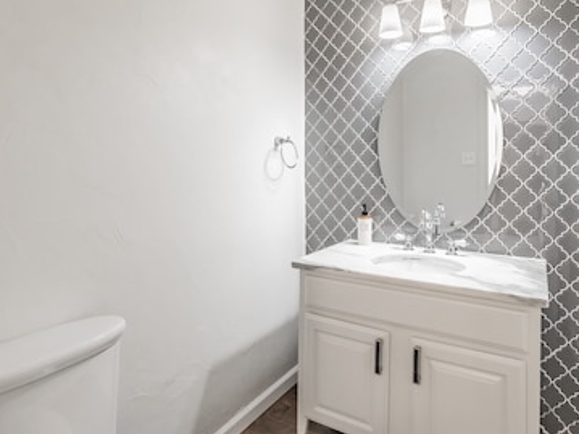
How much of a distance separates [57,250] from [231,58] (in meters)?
1.10

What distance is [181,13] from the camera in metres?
1.60

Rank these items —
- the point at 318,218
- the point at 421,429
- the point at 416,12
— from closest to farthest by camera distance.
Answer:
the point at 421,429 → the point at 416,12 → the point at 318,218

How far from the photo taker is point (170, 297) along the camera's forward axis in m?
1.67

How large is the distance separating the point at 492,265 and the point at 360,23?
4.67 ft

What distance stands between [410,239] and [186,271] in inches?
42.6

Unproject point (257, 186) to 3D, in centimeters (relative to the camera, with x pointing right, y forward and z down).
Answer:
(-16, 210, -17)

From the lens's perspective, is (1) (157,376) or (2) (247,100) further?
(2) (247,100)

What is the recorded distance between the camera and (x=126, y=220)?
1492mm

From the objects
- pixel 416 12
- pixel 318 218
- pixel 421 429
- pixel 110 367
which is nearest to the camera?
pixel 110 367

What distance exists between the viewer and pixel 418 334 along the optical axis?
1580 millimetres

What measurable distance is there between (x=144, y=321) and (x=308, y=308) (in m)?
0.66

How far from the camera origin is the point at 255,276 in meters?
2.13

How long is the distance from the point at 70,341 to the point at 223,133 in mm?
1033

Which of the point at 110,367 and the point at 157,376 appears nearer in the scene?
the point at 110,367

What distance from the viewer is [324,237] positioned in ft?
7.95

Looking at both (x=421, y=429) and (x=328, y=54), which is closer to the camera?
(x=421, y=429)

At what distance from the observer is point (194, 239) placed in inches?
69.6

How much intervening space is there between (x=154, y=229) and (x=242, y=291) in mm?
619

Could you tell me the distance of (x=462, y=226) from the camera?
6.45 ft

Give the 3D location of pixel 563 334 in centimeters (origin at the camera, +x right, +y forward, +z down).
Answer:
(120, 176, 50)

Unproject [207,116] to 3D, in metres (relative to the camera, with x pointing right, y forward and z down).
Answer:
(-0.35, 1.77, -0.44)

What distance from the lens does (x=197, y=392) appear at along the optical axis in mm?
1817
